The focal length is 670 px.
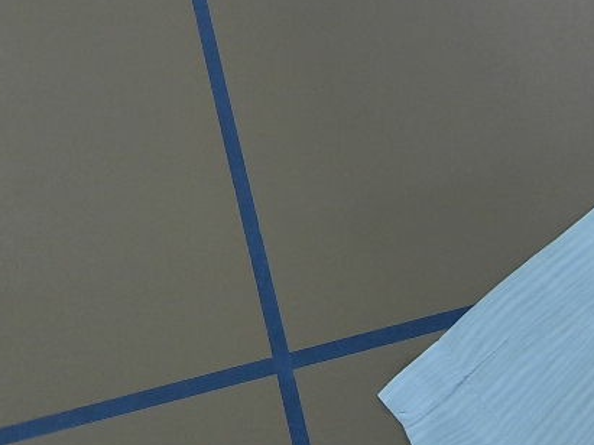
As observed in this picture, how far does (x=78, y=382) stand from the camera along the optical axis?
404 mm

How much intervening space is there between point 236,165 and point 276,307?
0.094 m

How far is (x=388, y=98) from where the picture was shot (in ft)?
1.431

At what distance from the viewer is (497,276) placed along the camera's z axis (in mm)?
405

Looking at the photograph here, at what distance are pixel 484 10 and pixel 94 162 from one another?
27.9 centimetres

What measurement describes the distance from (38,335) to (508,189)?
30.0 centimetres

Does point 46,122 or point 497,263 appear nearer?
point 497,263

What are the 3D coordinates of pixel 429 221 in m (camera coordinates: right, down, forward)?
(0.083, 0.000, 0.415)

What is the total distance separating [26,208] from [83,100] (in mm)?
79

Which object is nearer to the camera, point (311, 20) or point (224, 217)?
point (224, 217)

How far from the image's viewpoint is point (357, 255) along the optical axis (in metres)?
0.413

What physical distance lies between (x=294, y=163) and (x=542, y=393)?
20.2 centimetres

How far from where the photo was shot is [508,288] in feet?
1.319

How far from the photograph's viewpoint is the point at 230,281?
413 mm

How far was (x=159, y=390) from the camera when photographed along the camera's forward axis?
0.400m

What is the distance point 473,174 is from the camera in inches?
16.56

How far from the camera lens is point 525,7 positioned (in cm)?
44.6

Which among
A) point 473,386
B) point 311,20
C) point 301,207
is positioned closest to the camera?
point 473,386

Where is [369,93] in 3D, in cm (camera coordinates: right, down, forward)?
(4.8, -8.5, 43.8)

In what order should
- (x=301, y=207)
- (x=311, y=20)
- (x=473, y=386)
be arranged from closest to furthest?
(x=473, y=386) < (x=301, y=207) < (x=311, y=20)

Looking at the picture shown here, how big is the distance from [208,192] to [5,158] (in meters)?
0.135

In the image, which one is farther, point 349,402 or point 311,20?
point 311,20

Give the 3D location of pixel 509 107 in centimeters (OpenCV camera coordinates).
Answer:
(13.8, -7.5, 43.0)
